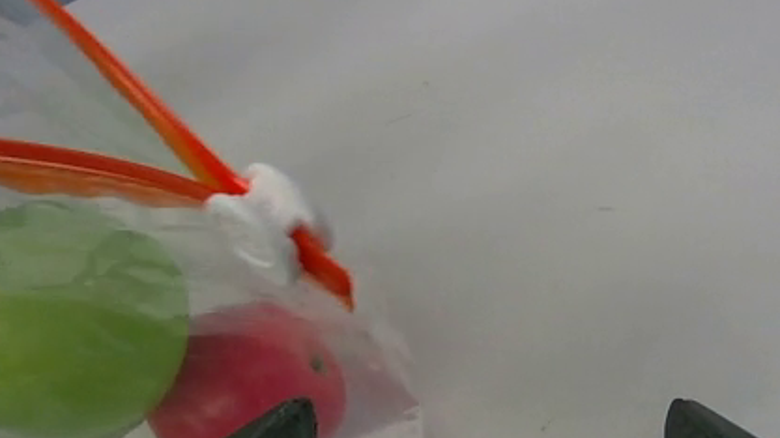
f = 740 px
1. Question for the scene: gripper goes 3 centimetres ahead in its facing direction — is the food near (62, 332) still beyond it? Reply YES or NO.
YES
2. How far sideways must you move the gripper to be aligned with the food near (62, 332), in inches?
5.2 inches to the left
